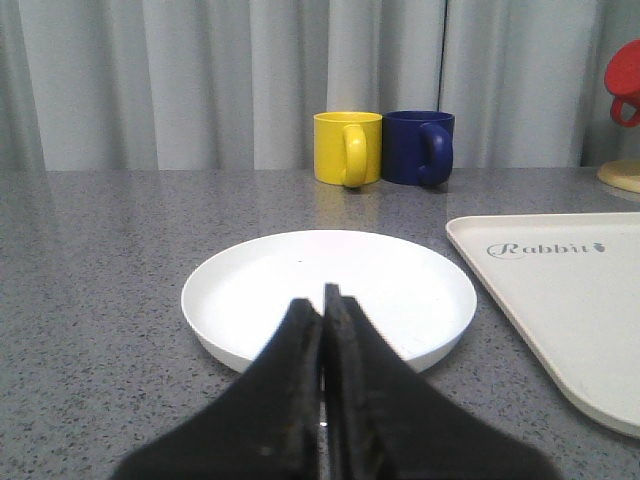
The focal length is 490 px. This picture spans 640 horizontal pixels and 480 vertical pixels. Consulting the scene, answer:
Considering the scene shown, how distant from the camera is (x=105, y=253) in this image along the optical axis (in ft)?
1.365

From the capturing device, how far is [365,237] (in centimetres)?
39.9

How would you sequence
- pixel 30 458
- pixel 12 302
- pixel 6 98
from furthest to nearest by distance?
pixel 6 98, pixel 12 302, pixel 30 458

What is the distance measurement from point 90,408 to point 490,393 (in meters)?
0.196

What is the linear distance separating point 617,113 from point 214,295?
1.684ft

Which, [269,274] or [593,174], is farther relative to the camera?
[593,174]

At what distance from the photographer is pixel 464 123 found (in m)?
0.675

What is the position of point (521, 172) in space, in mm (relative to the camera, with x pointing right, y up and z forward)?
(270, 61, 664)

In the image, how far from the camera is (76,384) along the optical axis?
25.6 centimetres

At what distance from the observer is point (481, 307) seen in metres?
0.327

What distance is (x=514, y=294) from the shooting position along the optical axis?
337 millimetres

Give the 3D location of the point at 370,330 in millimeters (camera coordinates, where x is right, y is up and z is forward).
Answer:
(10, -23, 100)

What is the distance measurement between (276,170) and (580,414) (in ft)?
1.691

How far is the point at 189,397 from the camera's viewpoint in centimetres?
24.5

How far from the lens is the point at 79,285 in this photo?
36.1 centimetres

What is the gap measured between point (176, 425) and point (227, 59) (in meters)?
0.549

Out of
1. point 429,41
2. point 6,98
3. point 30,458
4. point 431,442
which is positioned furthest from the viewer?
point 6,98

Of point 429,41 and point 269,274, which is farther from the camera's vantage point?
point 429,41

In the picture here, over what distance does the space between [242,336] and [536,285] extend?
20.8 cm

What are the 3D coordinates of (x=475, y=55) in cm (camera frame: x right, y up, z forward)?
(20.2, 21.2, 64.4)

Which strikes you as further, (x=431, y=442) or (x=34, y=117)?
(x=34, y=117)

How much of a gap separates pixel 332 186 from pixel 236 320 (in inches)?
12.67

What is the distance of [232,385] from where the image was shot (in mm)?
80
